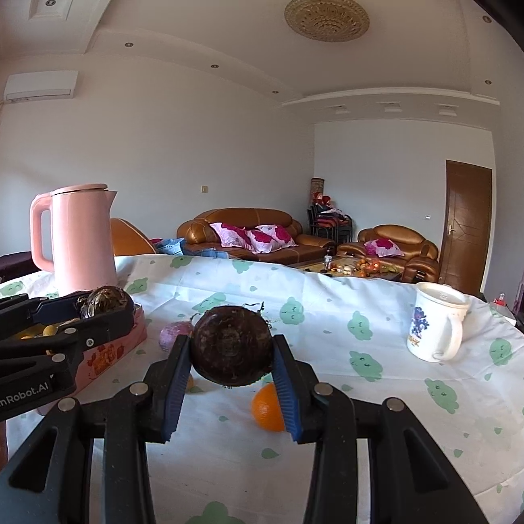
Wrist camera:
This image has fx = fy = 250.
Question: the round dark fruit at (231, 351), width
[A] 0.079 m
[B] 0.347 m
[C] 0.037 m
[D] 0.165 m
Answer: [C]

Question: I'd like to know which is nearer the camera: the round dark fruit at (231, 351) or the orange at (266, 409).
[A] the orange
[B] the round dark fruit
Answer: [B]

